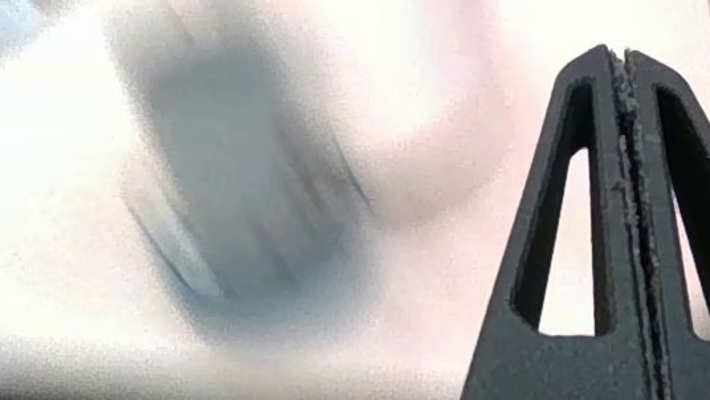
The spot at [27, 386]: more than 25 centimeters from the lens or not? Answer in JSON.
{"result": true}

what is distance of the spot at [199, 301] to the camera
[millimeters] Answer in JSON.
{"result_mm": 495}

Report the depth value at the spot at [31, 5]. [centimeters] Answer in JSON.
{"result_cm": 84.9}

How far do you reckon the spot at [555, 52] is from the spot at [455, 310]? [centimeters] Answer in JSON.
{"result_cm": 27.9}

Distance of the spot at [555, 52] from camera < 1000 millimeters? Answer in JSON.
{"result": true}

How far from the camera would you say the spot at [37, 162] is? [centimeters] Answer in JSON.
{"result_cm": 65.1}

